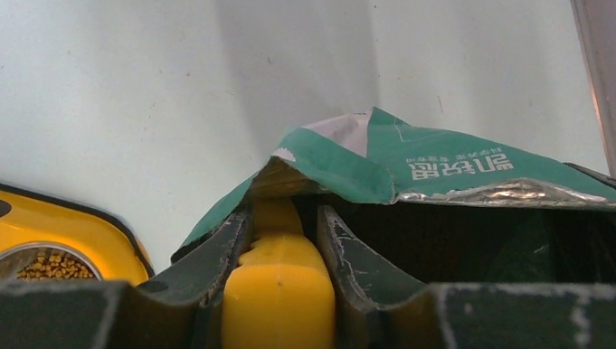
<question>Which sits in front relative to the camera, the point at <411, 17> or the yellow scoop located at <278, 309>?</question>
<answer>the yellow scoop located at <278, 309></answer>
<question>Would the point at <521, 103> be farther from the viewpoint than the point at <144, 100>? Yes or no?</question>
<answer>yes</answer>
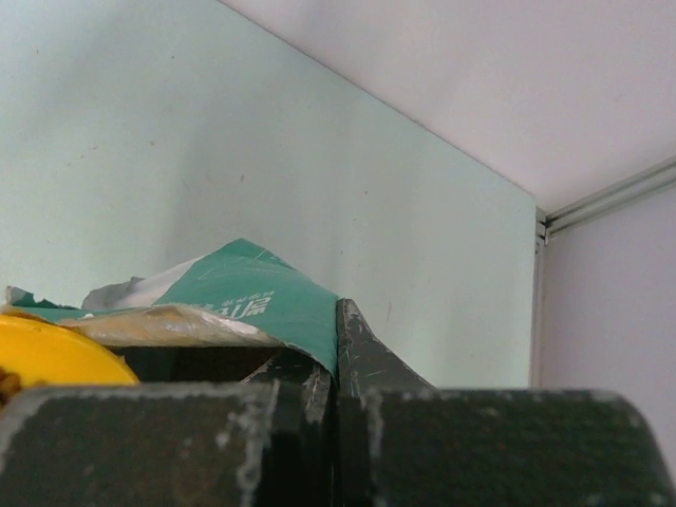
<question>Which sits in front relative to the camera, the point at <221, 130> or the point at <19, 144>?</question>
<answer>the point at <19, 144></answer>
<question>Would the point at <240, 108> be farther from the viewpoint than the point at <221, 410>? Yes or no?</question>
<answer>yes</answer>
